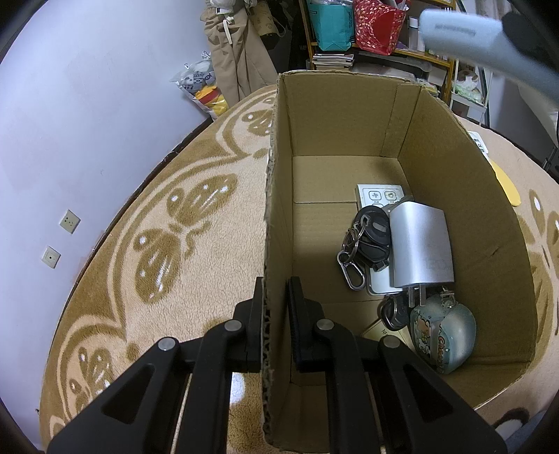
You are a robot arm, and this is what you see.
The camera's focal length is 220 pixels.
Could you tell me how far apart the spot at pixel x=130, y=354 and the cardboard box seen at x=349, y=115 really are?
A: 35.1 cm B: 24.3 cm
A
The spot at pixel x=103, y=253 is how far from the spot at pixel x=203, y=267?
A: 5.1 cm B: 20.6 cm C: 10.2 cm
B
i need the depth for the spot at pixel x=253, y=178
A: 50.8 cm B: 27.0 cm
B
